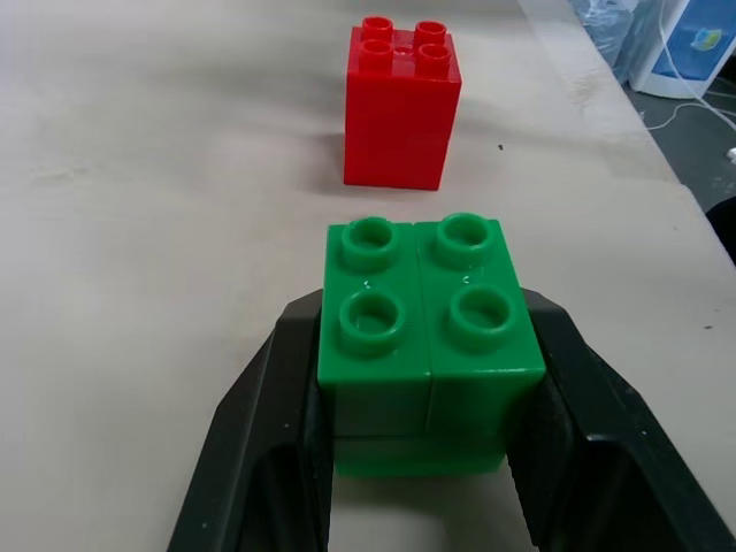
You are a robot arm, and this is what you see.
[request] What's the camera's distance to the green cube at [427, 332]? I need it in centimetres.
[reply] ~6.9 centimeters
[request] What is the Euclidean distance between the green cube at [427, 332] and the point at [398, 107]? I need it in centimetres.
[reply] ~7.7 centimeters
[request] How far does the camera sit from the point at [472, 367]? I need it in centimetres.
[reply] ~6.5 centimeters
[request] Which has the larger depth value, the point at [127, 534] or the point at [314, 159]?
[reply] the point at [314, 159]
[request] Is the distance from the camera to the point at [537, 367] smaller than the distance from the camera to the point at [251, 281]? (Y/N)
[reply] Y
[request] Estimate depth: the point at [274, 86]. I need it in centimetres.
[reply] ~17.6 centimeters
